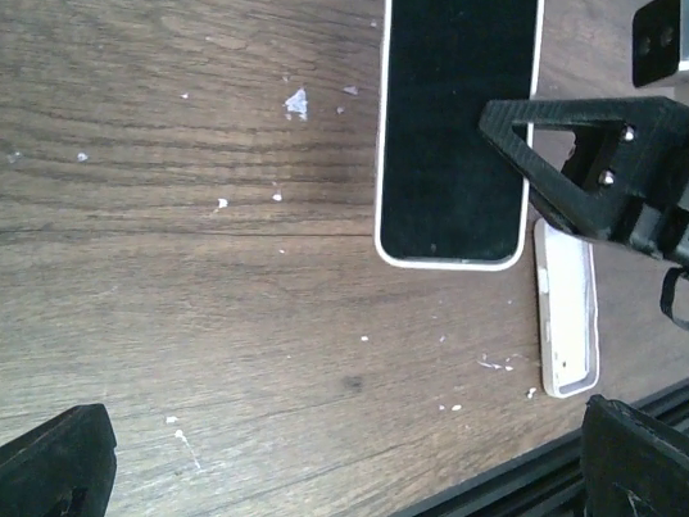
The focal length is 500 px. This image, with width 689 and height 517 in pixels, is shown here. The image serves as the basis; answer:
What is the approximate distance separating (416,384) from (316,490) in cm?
9.4

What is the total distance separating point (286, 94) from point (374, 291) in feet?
0.428

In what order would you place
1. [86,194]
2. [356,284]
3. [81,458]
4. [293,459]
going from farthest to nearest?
1. [356,284]
2. [293,459]
3. [86,194]
4. [81,458]

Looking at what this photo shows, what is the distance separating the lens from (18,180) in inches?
8.22

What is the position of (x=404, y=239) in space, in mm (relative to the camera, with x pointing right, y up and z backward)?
(30, 10, -250)

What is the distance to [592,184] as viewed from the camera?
0.755ft

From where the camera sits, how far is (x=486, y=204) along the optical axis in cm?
24.7

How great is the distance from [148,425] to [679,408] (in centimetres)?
61.3

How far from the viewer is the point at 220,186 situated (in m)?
0.262

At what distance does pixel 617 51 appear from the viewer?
535mm

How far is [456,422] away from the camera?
35.7 cm

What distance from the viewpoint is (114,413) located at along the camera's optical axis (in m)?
0.227

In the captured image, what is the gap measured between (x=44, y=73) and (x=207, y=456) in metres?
0.193

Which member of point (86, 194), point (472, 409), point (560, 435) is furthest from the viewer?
point (560, 435)

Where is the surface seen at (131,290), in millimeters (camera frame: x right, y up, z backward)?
(-99, -15, -234)

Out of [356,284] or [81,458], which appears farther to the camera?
[356,284]

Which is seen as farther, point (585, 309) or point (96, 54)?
point (585, 309)

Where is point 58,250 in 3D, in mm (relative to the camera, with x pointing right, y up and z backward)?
(-124, 3, -216)

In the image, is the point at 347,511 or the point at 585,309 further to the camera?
the point at 585,309

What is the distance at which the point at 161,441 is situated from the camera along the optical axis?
23.8 centimetres

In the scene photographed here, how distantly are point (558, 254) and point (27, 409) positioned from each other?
15.58 inches

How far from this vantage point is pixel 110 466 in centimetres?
9.6
